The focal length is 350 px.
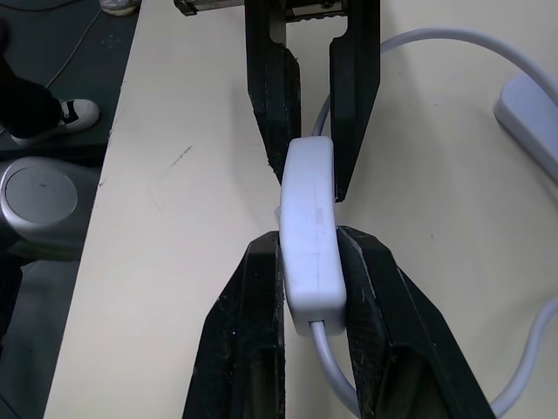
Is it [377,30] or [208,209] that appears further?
[208,209]

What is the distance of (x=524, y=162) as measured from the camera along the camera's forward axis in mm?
184

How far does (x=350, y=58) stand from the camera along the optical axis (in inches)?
4.34

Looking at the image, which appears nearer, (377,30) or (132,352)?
(377,30)

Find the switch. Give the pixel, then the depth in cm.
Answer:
(309, 236), 8.3 cm

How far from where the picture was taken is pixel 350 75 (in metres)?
0.110

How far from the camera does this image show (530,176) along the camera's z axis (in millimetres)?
181

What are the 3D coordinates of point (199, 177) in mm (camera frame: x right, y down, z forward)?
(-40, -17, 184)

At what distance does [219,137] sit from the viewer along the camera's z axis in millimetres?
194

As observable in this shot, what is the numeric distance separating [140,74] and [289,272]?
0.618 ft

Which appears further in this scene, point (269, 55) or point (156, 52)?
point (156, 52)

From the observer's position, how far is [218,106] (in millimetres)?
202

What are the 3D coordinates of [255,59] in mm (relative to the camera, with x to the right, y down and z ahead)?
(-6, -50, 114)

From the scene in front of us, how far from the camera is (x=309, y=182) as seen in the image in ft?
0.307

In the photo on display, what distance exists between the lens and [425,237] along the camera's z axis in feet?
0.551

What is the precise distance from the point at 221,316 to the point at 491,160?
0.181 meters

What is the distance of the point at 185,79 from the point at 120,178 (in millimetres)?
74

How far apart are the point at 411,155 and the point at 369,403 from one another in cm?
14.8
